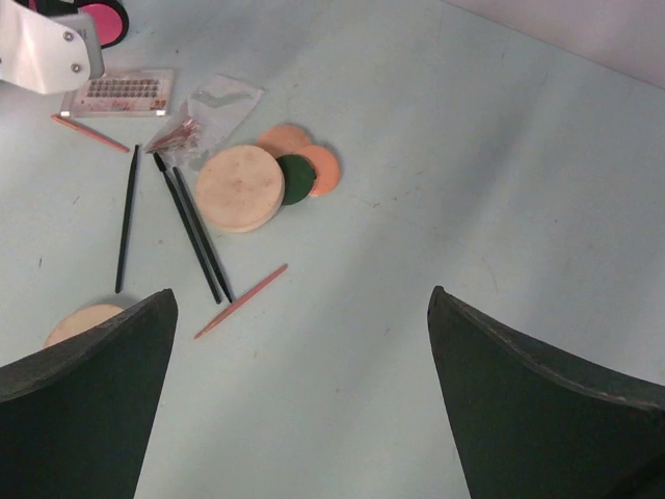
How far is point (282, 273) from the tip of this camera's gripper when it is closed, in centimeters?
26.8

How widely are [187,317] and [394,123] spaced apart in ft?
0.971

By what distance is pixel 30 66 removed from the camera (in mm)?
272

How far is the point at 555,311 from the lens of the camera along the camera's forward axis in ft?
1.356

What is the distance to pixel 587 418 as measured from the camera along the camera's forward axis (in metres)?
0.069

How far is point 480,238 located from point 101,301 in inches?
14.19

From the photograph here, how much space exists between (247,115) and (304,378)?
0.944 ft

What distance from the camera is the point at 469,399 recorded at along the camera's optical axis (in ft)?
0.379

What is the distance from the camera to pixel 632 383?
0.081m

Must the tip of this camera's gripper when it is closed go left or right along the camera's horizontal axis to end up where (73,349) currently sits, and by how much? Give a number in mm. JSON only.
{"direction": "left", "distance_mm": 44}

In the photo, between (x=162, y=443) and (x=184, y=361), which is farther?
(x=184, y=361)

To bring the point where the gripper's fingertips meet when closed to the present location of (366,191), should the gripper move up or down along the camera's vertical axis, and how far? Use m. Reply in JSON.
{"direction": "up", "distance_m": 0.075}

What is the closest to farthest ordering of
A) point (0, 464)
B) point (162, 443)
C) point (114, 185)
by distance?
point (0, 464) → point (162, 443) → point (114, 185)

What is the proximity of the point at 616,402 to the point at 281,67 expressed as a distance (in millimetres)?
521

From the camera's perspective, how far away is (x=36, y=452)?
0.225 feet

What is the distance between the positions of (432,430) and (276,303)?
168 mm

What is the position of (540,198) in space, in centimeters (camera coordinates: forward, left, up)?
(46.1, -20.8, 5.2)

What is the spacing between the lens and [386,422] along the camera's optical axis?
1.204ft

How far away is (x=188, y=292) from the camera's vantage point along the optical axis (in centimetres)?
40.4

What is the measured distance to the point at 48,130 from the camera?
0.471 metres

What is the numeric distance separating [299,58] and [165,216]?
248 mm

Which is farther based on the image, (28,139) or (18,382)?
(28,139)

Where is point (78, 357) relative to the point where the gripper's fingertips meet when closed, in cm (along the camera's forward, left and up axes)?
(-6.3, 4.0, -0.5)

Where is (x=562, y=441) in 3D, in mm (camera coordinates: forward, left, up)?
(75, -37, -31)

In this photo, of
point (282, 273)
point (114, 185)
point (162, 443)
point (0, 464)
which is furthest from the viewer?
point (114, 185)

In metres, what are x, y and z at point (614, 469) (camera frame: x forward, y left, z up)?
(0.064, -0.039, -0.030)

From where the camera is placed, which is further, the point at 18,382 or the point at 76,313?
the point at 76,313
